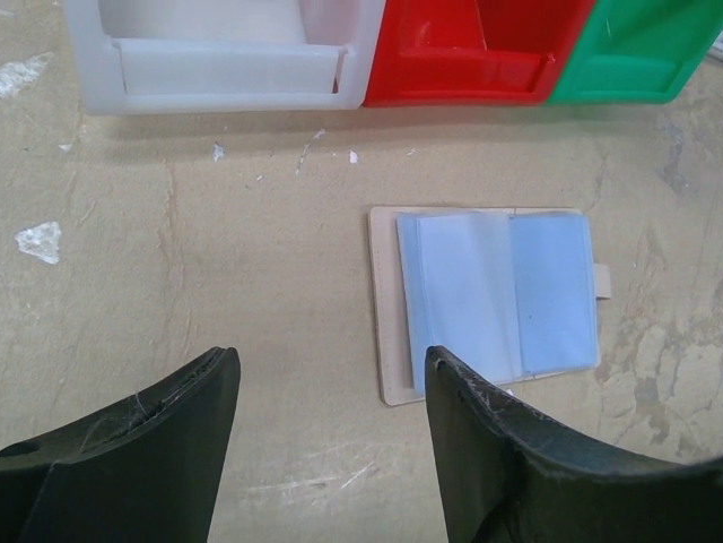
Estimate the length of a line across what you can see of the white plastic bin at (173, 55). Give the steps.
True span: about 11.7 cm
Edges: (75, 57), (373, 57)
Apparent span = 373 - 75 = 298 px
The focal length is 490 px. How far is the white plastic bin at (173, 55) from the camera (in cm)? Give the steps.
Distance = focal length * true span / apparent span = 490 * 11.7 / 298 = 19.2 cm
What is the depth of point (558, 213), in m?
0.312
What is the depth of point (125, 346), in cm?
20.7
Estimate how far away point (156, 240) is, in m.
0.216
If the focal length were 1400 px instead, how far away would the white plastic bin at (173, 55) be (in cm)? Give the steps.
Distance = focal length * true span / apparent span = 1400 * 11.7 / 298 = 55.0 cm
